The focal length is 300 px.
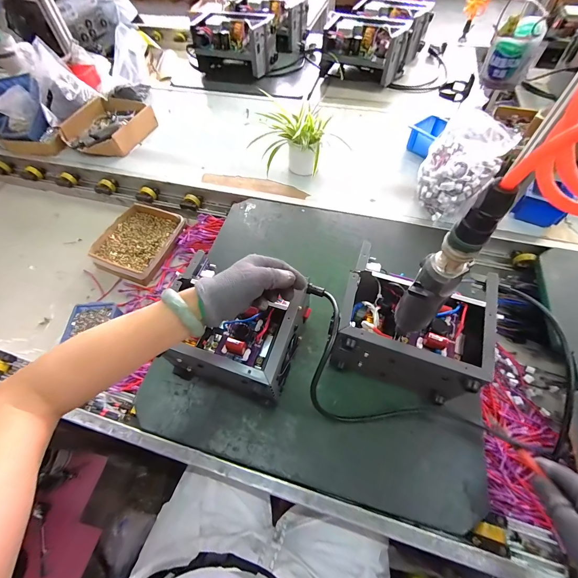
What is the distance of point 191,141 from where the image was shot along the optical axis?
964mm

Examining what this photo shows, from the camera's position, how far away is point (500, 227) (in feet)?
2.405

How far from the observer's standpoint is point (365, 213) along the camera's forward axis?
2.585 ft

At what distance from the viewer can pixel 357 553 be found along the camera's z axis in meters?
0.513

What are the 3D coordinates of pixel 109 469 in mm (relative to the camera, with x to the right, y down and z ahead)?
(-635, 635, 1040)

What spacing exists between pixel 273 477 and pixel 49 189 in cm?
112.8

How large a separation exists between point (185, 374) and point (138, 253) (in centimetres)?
40.3

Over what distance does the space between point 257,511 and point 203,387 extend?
255 millimetres

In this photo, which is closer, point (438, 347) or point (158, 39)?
point (438, 347)

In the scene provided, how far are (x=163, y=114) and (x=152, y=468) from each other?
4.245ft

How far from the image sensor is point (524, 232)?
0.729m

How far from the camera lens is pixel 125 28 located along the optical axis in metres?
1.048

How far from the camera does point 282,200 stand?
81.0 cm

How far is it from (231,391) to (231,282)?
0.287 metres

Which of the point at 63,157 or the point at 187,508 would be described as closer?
the point at 187,508

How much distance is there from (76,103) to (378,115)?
104.6cm

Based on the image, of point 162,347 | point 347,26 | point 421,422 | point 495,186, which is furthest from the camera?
point 347,26

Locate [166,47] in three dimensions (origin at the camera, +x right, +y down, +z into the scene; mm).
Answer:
(-651, -1287, 1512)

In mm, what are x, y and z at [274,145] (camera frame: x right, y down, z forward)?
(-41, -385, 781)

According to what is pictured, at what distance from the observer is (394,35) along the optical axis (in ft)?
3.257

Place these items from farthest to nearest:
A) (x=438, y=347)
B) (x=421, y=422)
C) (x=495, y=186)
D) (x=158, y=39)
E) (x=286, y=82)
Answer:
1. (x=158, y=39)
2. (x=286, y=82)
3. (x=421, y=422)
4. (x=438, y=347)
5. (x=495, y=186)

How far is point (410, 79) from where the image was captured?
1152mm

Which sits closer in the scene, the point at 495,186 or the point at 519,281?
the point at 495,186
